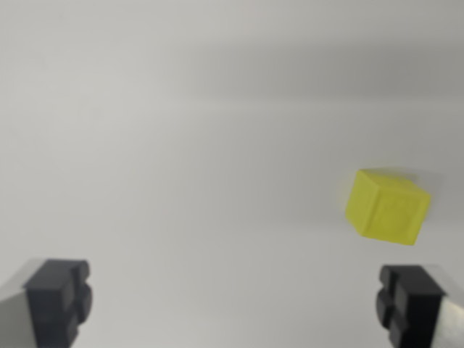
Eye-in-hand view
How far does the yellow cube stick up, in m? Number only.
0.055
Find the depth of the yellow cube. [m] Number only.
0.351
